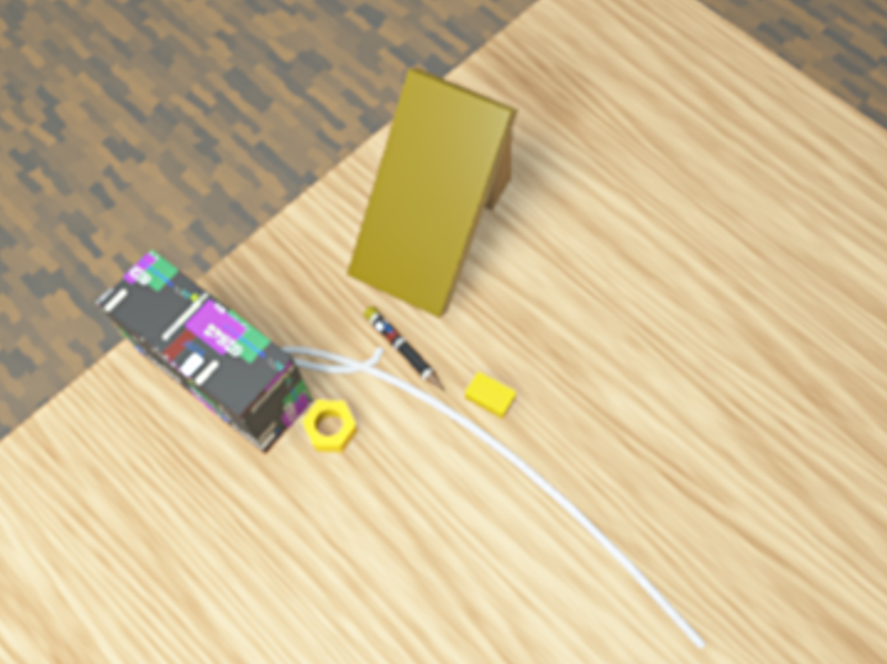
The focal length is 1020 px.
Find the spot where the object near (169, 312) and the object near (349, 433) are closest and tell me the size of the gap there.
8 millimeters.
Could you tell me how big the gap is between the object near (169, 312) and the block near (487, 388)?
107 millimeters.
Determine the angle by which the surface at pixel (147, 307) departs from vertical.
90 degrees.
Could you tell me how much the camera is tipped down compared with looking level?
66 degrees.
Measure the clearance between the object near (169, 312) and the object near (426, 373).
67 millimeters.
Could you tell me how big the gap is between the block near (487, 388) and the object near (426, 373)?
14 millimeters.
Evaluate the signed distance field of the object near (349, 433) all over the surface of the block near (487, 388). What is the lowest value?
78 millimeters.
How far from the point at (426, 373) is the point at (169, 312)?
179 millimeters.
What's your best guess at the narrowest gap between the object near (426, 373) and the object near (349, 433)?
53 millimeters.
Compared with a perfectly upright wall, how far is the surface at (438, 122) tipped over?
45 degrees.
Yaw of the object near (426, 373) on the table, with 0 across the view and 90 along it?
49 degrees.
